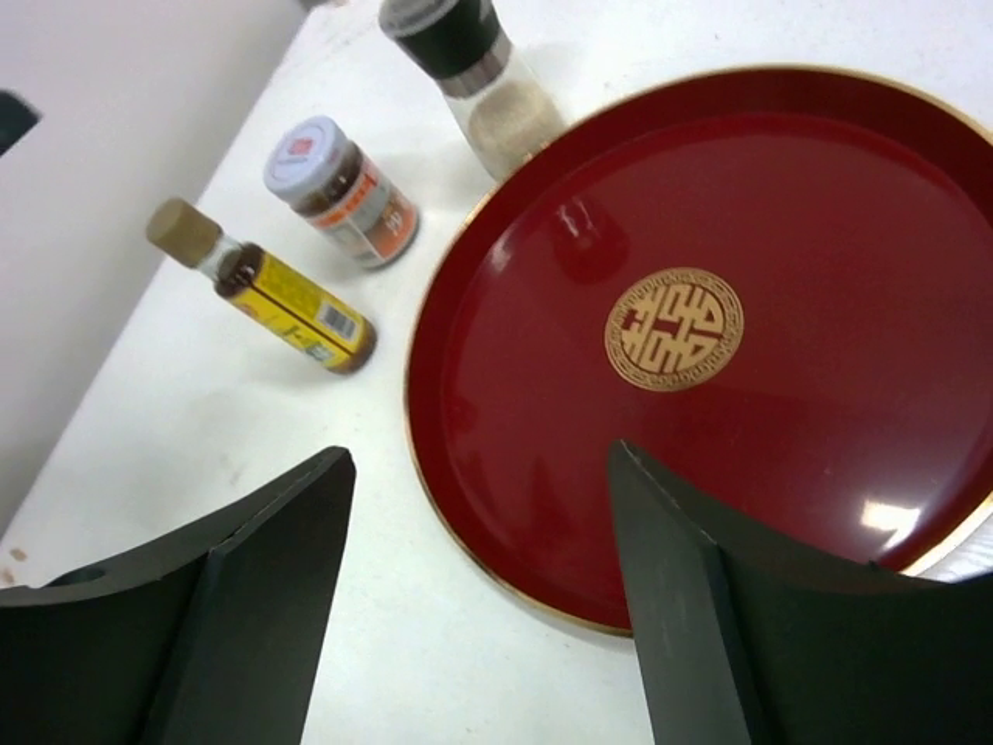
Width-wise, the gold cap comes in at 0.034 m.
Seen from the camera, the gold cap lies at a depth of 0.312 m.
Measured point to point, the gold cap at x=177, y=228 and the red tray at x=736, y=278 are 0.287 m apart.
